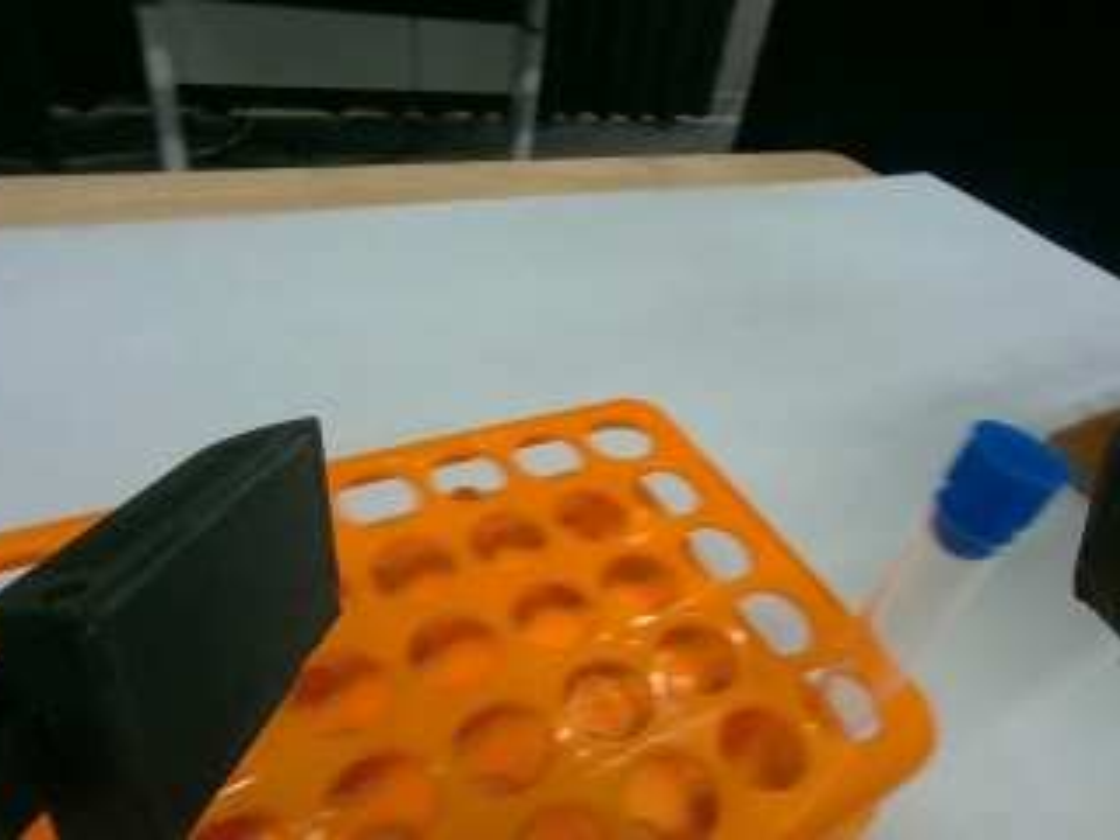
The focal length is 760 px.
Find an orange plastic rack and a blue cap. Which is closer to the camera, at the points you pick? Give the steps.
Orange plastic rack: pixel (554, 691), depth ~ 14.8 cm
Blue cap: pixel (1006, 477), depth ~ 11.5 cm
Comparison: 11.5 < 14.8
Closer to the camera: blue cap
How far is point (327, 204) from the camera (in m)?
0.424
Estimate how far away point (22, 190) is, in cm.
37.1
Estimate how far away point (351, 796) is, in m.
0.129
